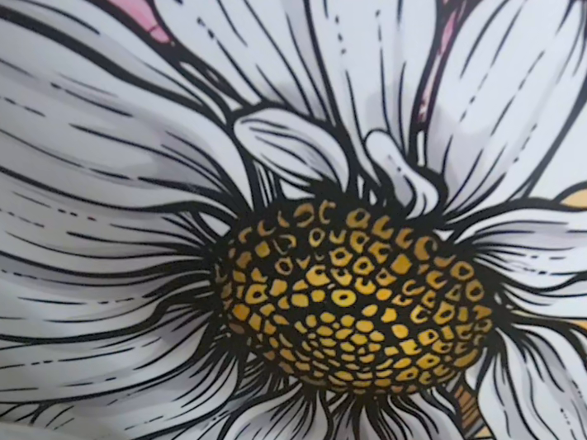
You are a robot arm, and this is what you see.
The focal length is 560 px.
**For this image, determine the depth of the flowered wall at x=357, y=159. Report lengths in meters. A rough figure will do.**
0.17

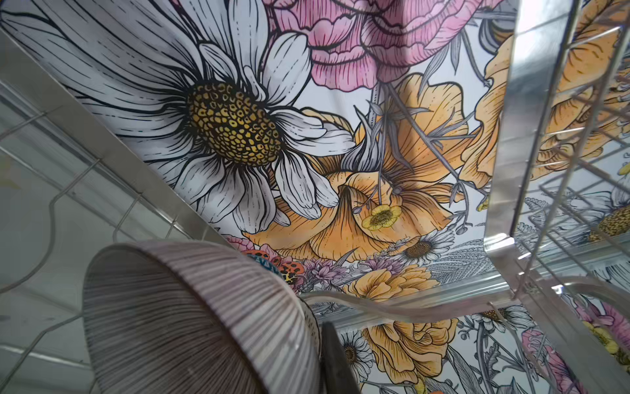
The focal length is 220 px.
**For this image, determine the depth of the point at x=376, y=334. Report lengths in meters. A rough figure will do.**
0.60

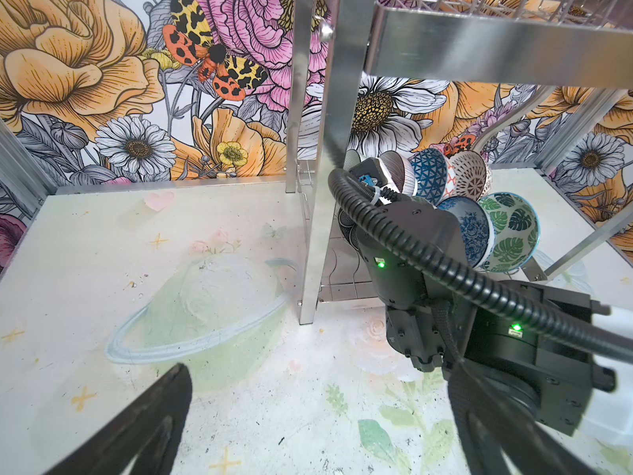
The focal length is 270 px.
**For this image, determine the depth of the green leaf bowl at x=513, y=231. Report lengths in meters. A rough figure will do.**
0.45

